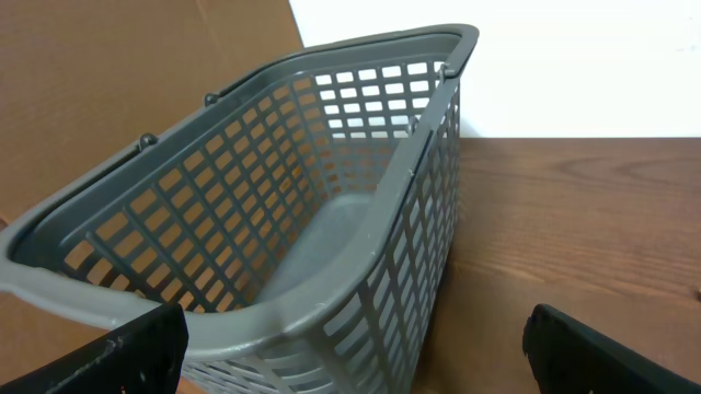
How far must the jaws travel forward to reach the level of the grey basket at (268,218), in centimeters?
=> 35.5 cm
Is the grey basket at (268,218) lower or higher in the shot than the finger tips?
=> higher
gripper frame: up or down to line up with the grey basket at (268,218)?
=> down
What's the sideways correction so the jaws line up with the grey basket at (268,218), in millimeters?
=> 115 mm left
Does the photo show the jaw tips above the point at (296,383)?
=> yes
